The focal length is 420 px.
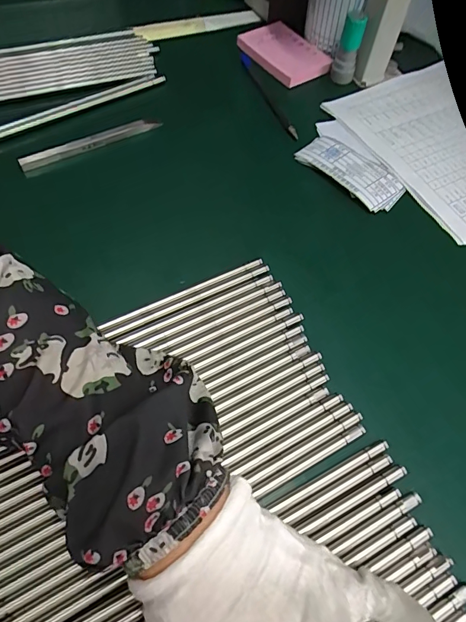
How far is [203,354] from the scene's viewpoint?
29.0 cm

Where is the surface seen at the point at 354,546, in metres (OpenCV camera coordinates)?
(0.069, 0.134, 0.238)

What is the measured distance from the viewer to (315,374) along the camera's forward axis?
0.29 metres

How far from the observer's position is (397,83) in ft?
1.54

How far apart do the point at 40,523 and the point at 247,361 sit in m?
0.15

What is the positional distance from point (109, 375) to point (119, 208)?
0.28m

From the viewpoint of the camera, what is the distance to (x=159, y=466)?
18.0 centimetres

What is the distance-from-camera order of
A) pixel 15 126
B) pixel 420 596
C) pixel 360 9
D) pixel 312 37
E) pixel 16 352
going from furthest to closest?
pixel 312 37 → pixel 360 9 → pixel 15 126 → pixel 420 596 → pixel 16 352

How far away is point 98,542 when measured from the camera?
0.561 feet

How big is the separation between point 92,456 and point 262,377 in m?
0.13

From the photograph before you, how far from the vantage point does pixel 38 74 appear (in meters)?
0.44

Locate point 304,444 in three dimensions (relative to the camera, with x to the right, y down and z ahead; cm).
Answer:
(4.5, 8.5, 26.6)

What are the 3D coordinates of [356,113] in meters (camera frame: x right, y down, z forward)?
(0.130, -0.208, 0.440)

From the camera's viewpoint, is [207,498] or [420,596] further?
[420,596]

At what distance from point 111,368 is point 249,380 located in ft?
0.35

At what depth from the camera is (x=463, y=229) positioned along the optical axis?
36.7 cm

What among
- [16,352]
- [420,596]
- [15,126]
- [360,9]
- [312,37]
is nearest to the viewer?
[16,352]

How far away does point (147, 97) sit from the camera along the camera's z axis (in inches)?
17.47

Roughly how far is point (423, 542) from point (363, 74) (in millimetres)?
449

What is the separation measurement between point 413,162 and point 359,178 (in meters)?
0.07

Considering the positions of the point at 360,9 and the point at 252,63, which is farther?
the point at 252,63

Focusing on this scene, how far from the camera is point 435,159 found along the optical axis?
409 mm

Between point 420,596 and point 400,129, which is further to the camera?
point 400,129
